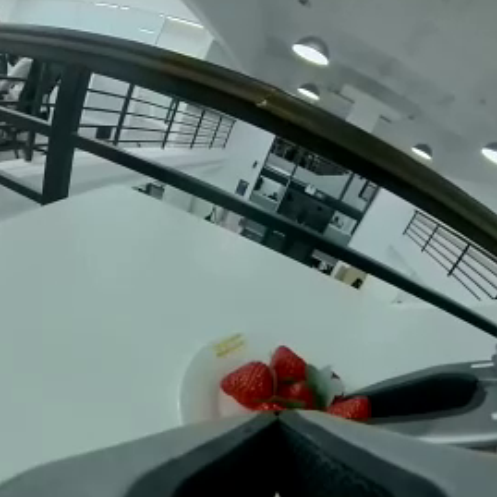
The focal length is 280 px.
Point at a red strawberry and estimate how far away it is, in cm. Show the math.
Pixel: (252, 385)
Endpoints: (229, 395), (270, 375)
Size in pixels = sqrt((270 - 229)**2 + (395 - 375)**2) = 46 px
Real size ~ 3.1 cm
Depth = focal length * real size / size in pixels = 280 * 3.1 / 46 = 18.9 cm
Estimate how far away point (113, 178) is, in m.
2.904
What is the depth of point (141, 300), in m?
0.245
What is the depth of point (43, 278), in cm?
20.5
